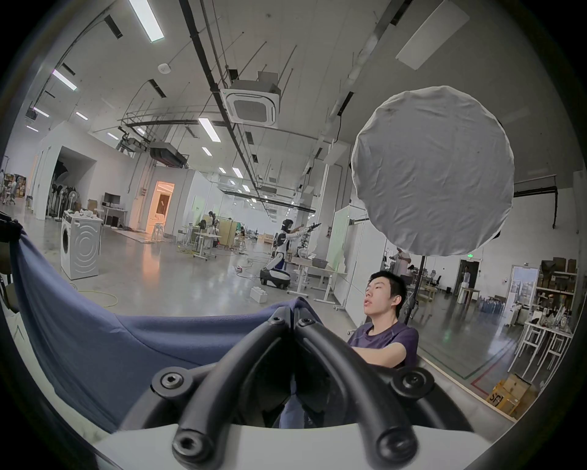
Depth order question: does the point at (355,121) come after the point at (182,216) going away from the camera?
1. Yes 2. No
2. No
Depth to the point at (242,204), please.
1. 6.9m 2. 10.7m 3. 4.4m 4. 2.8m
1. 6.9m
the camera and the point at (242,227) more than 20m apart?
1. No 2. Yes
1. No
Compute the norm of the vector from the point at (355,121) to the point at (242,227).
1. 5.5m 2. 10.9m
1. 5.5m
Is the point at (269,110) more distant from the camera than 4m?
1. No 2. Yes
1. No
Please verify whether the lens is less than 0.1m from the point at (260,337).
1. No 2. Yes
2. Yes
